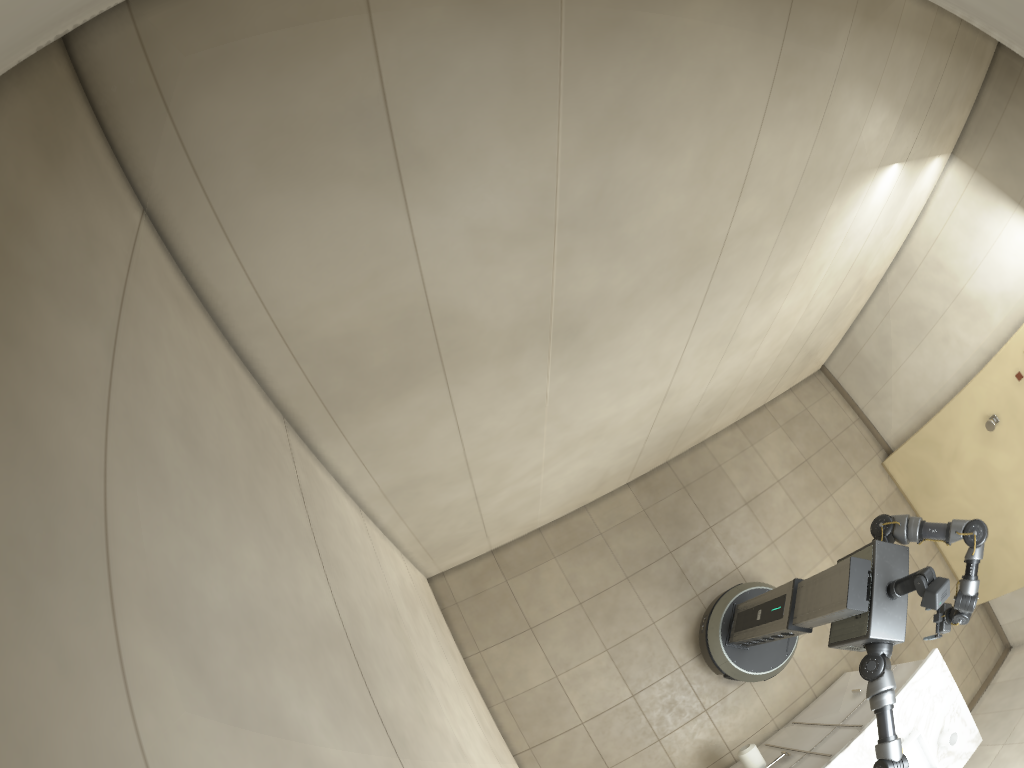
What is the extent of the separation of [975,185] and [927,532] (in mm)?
1871

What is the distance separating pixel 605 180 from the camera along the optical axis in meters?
0.938

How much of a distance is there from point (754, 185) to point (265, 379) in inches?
52.57

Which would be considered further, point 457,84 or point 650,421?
point 650,421

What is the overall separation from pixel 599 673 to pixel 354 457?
72.04 inches

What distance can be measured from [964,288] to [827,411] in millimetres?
1411

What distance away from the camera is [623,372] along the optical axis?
1651 millimetres

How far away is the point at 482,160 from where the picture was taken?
0.780 m

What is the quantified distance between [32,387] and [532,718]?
2.560 meters

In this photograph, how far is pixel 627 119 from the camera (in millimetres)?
832

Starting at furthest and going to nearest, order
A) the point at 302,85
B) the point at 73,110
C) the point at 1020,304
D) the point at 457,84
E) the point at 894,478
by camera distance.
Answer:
the point at 894,478 → the point at 1020,304 → the point at 457,84 → the point at 302,85 → the point at 73,110

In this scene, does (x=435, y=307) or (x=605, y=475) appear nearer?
(x=435, y=307)

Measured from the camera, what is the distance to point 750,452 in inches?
113.72

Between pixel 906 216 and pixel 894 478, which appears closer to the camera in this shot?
pixel 906 216

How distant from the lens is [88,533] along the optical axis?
25.4 centimetres

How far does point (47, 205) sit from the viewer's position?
290 millimetres

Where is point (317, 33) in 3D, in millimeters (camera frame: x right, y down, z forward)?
(-259, -467, 491)

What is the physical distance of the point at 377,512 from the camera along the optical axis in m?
1.624

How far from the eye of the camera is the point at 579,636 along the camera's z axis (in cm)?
232.3

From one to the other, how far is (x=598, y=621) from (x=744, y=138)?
7.648 ft

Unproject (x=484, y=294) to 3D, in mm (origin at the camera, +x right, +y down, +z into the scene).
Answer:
(-60, -196, 1048)

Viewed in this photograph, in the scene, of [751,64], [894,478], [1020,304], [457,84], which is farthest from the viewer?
[894,478]

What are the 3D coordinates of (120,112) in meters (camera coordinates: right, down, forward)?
(-0.520, -0.361, 0.421)
